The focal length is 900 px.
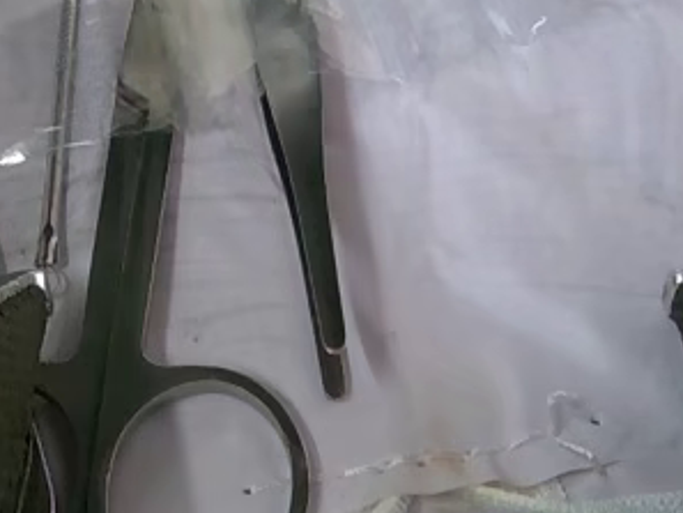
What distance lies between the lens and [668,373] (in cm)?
9.6

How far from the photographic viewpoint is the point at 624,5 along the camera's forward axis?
130 mm

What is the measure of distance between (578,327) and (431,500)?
0.085 feet

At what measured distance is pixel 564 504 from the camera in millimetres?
89

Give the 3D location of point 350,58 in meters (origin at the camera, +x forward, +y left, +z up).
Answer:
(0.127, -0.001, 0.028)

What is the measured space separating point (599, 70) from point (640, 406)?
50mm

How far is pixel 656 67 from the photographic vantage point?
124mm

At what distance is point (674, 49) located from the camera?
0.125 m

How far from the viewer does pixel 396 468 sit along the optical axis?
0.090 m

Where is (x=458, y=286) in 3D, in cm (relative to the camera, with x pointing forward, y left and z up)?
(10.4, -1.3, -0.3)

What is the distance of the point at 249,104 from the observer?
0.400ft

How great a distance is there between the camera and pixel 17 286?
8.9 centimetres

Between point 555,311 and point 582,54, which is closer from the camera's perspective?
point 555,311

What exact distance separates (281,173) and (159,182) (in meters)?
0.015

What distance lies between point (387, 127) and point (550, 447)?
4.7 cm

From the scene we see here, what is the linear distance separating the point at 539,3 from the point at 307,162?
0.144ft

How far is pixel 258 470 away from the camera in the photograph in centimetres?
9.0

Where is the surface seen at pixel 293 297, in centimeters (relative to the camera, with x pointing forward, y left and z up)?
(10.3, 0.6, -0.5)

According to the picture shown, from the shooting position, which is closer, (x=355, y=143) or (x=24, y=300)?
(x=24, y=300)

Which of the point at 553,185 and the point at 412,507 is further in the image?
the point at 553,185

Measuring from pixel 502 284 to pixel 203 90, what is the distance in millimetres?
49
